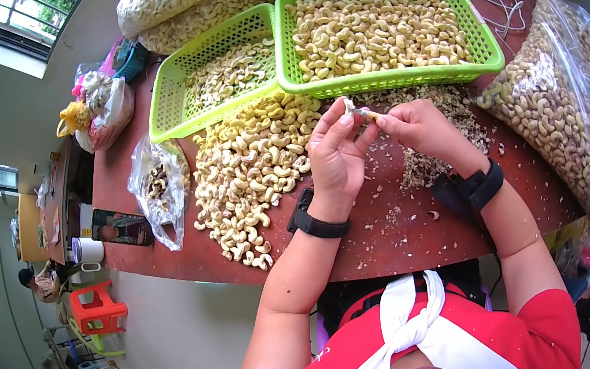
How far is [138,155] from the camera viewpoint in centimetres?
40.2

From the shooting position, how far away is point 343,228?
29.2cm

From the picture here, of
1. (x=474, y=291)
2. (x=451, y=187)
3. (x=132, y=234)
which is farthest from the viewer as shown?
(x=132, y=234)

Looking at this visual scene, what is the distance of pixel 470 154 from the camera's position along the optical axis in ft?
0.644

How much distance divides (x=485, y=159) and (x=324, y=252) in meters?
0.231

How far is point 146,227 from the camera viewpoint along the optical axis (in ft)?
1.528

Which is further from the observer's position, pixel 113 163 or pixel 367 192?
pixel 113 163

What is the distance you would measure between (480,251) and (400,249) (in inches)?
5.36

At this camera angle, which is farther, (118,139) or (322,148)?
(118,139)

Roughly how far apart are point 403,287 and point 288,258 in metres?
0.168

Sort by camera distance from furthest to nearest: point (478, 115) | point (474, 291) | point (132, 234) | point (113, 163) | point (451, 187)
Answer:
1. point (113, 163)
2. point (132, 234)
3. point (474, 291)
4. point (478, 115)
5. point (451, 187)

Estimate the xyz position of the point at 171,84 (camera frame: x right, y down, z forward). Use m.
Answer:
(-0.307, -0.251, 0.482)

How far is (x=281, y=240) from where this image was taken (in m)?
0.372

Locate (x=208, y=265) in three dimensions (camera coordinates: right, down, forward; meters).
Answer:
(-0.170, 0.158, 0.415)

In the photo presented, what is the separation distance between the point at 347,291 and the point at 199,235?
1.020 ft

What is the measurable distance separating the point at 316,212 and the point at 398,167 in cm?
14.8

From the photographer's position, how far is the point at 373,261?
31.7 cm

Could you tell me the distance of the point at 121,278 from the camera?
1272 millimetres

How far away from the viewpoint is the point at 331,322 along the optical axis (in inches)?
15.77

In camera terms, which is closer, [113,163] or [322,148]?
[322,148]

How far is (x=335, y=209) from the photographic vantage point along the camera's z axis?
0.905 feet

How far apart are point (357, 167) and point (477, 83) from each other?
11.15 inches

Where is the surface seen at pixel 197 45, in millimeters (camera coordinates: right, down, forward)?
(-226, -322, 434)
